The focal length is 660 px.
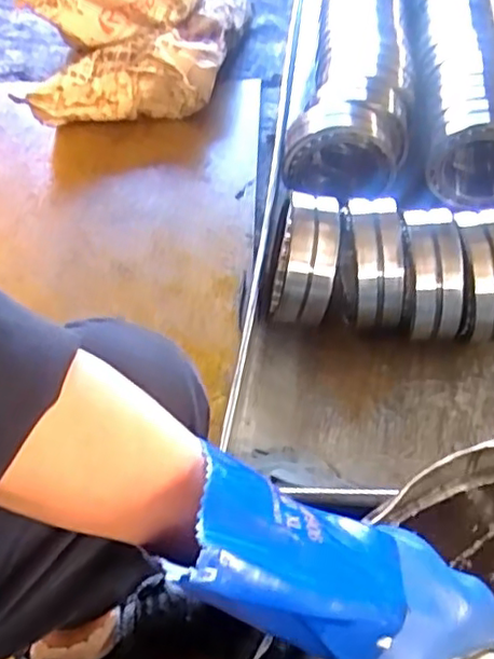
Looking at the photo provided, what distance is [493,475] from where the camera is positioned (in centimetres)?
52.0

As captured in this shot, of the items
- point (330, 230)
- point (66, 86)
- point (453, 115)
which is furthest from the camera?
point (66, 86)

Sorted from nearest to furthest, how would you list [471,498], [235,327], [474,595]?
1. [474,595]
2. [471,498]
3. [235,327]

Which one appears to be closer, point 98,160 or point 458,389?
point 458,389

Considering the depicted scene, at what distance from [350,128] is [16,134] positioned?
0.734m

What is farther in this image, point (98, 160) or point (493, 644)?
point (98, 160)

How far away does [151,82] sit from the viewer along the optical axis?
128.5 cm

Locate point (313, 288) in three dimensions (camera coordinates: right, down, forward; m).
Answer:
(0.081, -0.050, 0.793)

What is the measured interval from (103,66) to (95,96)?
10.2cm

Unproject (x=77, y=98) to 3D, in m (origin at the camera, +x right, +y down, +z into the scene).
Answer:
(-0.330, -0.449, 1.269)

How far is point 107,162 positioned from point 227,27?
0.465 m

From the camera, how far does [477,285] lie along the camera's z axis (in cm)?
74.8

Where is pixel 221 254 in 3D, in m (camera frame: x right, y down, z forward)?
(-0.041, -0.125, 1.081)

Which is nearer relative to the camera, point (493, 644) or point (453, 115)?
point (493, 644)

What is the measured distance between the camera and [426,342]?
31.87 inches

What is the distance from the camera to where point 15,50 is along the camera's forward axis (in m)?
1.571

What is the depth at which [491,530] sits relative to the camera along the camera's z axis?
0.503 m

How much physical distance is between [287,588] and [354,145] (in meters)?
0.704

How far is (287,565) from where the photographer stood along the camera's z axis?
1.050ft

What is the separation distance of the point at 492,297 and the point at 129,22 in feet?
3.531

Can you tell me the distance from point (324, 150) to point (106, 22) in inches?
29.84

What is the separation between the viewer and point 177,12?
1434mm

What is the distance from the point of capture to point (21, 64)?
5.035 feet
